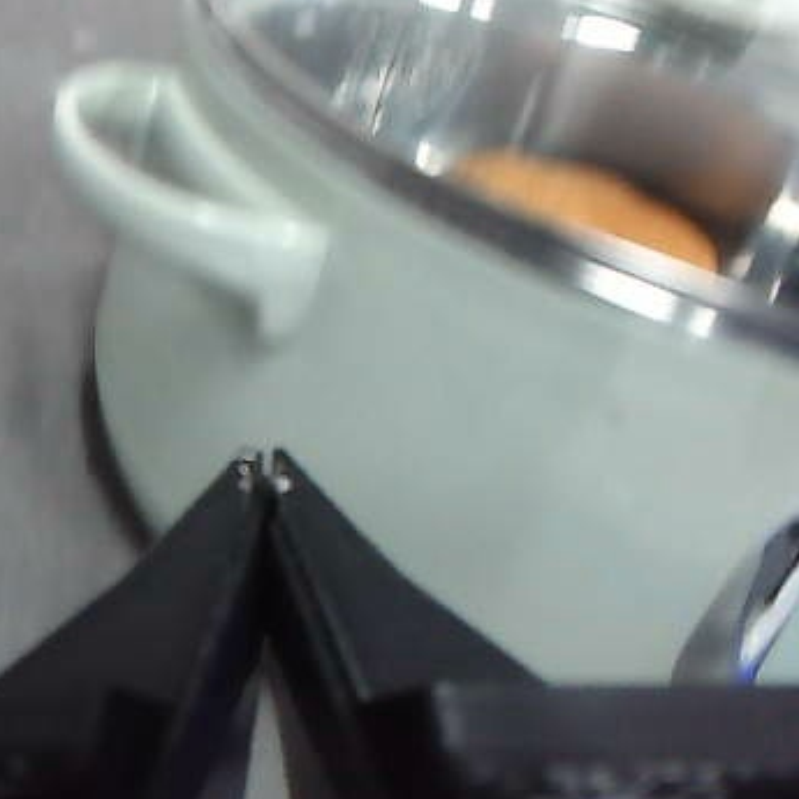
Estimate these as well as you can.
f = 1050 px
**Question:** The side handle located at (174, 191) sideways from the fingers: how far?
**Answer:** Left by 1.8 centimeters.

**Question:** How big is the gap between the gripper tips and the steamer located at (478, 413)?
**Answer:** About 6.4 centimeters.

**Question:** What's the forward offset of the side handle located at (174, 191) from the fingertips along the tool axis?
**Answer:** About 9.0 centimeters.

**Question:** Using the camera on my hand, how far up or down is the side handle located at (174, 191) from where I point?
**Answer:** Up by 1.3 centimeters.

